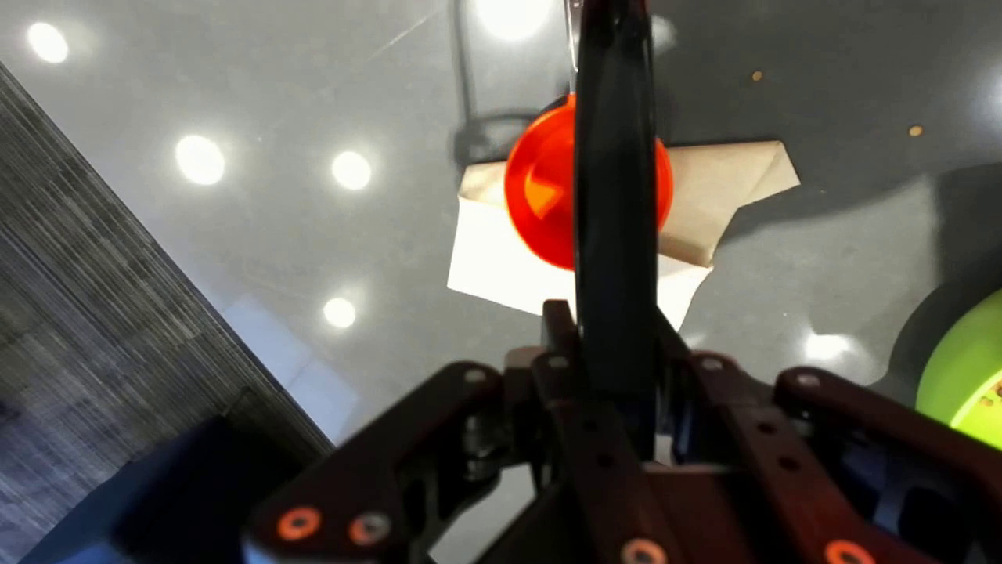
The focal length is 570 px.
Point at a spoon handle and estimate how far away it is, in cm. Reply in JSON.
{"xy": [617, 180], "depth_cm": 13.4}
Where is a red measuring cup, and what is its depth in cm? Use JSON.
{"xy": [541, 197], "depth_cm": 32.8}
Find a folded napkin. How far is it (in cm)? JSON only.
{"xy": [502, 250], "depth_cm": 39.6}
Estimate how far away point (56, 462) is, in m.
2.485
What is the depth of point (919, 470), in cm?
9.9
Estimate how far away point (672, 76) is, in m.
0.314
